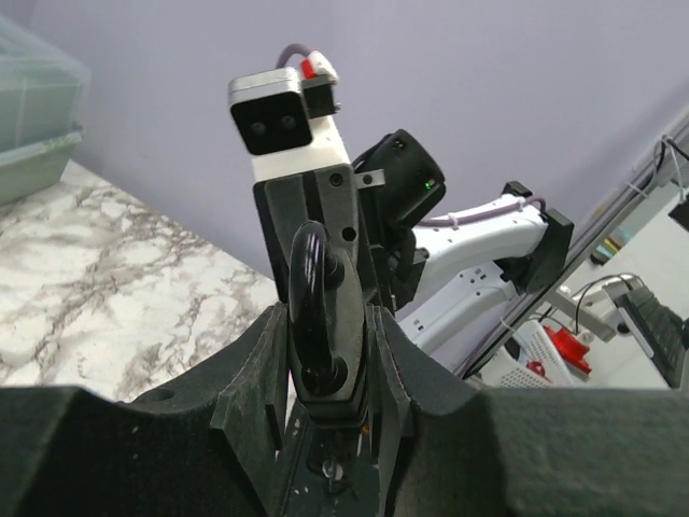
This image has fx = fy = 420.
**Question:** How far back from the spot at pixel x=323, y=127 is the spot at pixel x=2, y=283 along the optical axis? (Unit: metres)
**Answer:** The difference in camera distance, the spot at pixel x=2, y=283 minus the spot at pixel x=323, y=127, is 0.254 m.

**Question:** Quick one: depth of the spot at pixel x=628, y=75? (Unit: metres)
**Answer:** Relative to the camera, the spot at pixel x=628, y=75 sits at a depth of 0.662 m.

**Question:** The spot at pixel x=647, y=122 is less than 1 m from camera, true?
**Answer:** Yes

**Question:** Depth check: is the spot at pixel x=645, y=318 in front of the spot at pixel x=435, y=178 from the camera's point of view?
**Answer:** No

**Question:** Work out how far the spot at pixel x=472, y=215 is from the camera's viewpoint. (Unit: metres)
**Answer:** Seen from the camera, the spot at pixel x=472, y=215 lies at a depth of 0.455 m.

